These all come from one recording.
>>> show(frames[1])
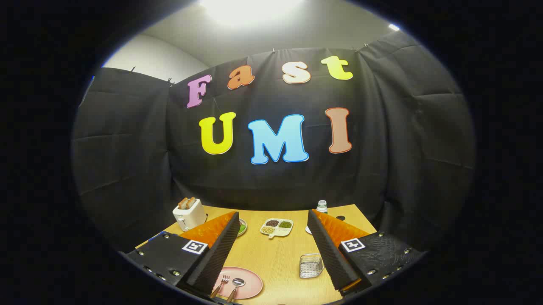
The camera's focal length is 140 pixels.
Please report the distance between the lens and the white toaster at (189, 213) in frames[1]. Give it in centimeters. 49.9 cm
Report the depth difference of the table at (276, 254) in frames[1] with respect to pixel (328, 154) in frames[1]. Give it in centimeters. -32.7 cm
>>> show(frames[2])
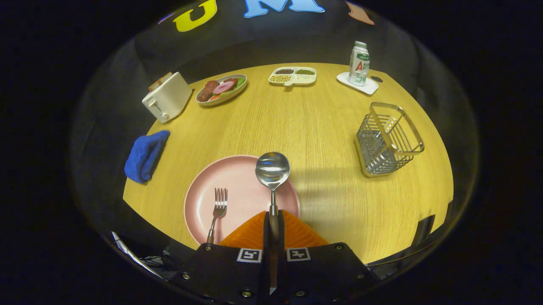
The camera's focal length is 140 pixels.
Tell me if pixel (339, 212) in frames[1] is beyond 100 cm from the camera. nope
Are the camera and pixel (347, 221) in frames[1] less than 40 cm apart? nope
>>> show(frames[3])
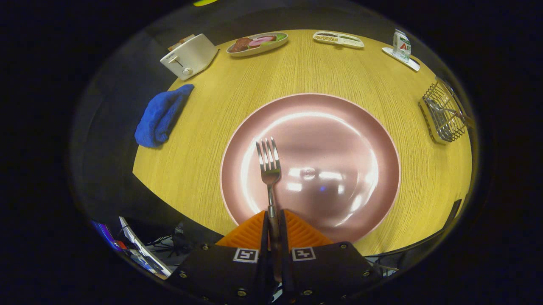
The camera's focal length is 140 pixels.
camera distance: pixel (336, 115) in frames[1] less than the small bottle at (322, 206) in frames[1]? nope
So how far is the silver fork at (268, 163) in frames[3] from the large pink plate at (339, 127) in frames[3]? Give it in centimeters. 10.1 cm
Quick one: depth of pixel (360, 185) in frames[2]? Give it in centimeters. 19.4 cm
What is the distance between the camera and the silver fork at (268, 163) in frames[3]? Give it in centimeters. 16.0 cm
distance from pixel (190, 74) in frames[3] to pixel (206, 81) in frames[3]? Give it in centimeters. 11.0 cm
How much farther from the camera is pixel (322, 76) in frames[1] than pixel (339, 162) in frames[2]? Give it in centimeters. 46.7 cm
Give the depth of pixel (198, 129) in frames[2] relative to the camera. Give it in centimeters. 33.4 cm
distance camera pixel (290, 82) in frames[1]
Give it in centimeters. 72.2 cm
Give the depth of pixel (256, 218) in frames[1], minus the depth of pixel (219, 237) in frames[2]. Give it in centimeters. 55.5 cm
